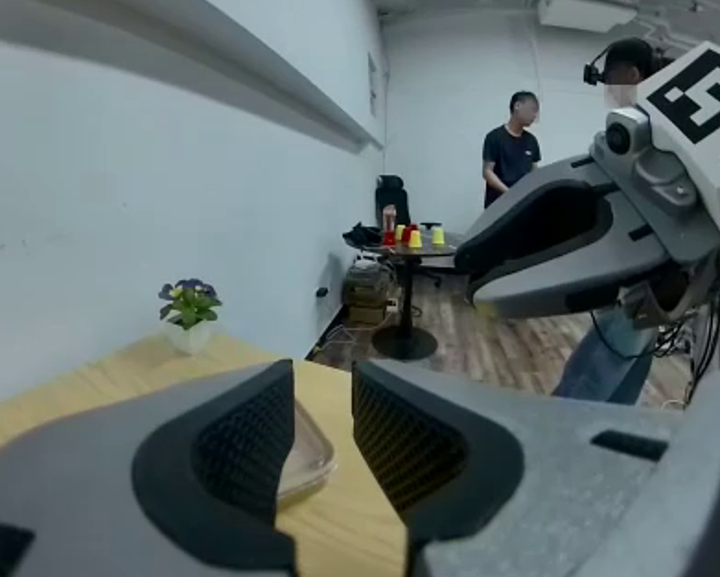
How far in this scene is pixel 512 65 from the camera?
2225 millimetres

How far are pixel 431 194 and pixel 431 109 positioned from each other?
3.048ft

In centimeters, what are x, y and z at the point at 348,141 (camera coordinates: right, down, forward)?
(-6.3, -110.4, 189.8)

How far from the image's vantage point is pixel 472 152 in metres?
2.632

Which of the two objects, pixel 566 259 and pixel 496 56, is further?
pixel 496 56

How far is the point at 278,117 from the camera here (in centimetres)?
95.5

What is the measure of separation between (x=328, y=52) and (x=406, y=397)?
58.49 inches

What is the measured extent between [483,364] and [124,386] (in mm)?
1714

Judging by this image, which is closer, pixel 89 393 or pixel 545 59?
pixel 89 393

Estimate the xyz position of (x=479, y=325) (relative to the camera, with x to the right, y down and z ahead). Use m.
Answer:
(0.890, 0.291, 2.070)

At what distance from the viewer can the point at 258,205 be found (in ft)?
3.060

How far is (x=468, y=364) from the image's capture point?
1.649 metres

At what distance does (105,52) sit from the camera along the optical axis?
10.95 inches

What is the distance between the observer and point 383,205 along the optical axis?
9.246 feet

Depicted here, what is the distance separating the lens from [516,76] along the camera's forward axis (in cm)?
226.1

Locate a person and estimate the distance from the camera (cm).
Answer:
[514, 150], 170.4 cm

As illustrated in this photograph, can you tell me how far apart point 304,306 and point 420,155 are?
7.244 feet
